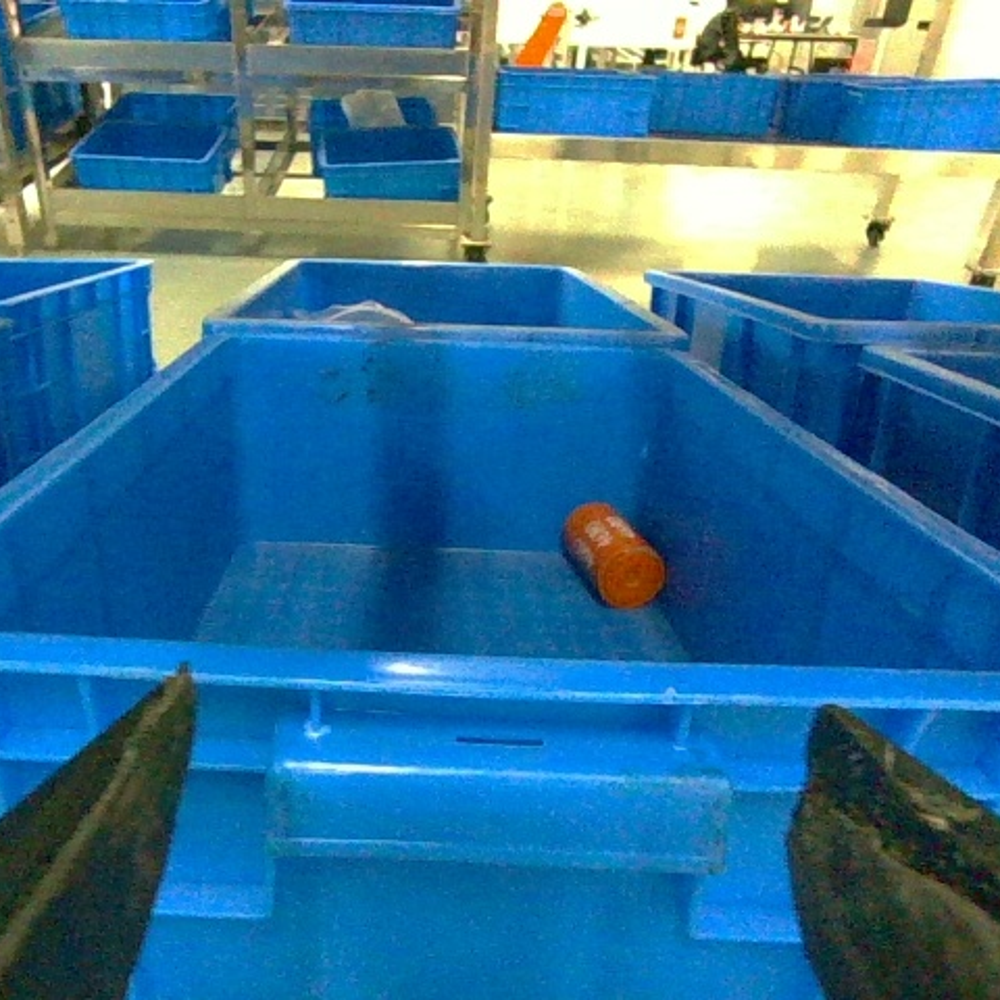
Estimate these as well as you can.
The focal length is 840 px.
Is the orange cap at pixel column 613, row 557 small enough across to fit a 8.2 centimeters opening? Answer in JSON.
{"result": true}
